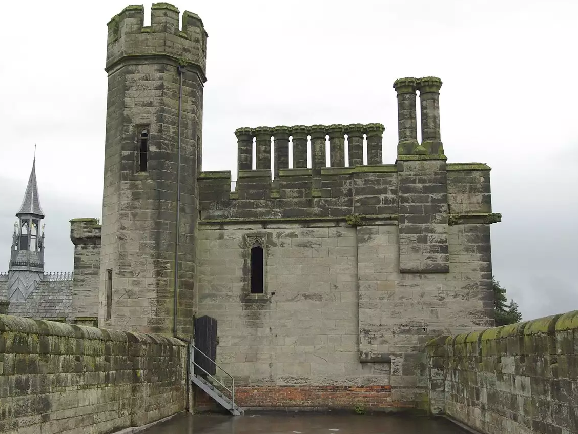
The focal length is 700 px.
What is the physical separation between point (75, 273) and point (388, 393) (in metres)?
10.4

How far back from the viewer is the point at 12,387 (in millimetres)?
7284

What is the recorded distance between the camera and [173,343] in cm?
1435

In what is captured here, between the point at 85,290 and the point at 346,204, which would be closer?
the point at 346,204

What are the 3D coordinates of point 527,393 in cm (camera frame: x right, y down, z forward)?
(276, 205, 821)

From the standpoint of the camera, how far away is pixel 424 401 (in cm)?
1571

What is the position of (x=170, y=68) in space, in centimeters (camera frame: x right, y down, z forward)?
(-275, -345, 1610)

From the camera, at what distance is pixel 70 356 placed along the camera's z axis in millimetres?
8869

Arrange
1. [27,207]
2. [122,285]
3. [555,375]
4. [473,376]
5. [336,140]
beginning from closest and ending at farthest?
1. [555,375]
2. [473,376]
3. [122,285]
4. [336,140]
5. [27,207]

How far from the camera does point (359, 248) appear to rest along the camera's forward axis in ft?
54.0

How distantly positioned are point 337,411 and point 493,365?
21.8 ft

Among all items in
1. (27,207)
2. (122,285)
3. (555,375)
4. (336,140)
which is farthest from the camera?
(27,207)

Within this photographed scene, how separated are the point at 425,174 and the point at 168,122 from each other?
6145 millimetres

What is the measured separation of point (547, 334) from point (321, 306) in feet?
30.1

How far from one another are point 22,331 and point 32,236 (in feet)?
159

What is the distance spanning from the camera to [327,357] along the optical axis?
16.1 m

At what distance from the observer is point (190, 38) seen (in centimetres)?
1658

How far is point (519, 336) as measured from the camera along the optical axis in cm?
847

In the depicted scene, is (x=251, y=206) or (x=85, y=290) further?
(x=85, y=290)

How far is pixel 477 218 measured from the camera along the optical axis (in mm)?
16433

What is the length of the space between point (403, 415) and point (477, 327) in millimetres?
2629

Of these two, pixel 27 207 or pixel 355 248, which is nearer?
pixel 355 248

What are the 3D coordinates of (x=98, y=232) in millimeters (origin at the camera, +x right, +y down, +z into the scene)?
(-5778, 457, 20826)
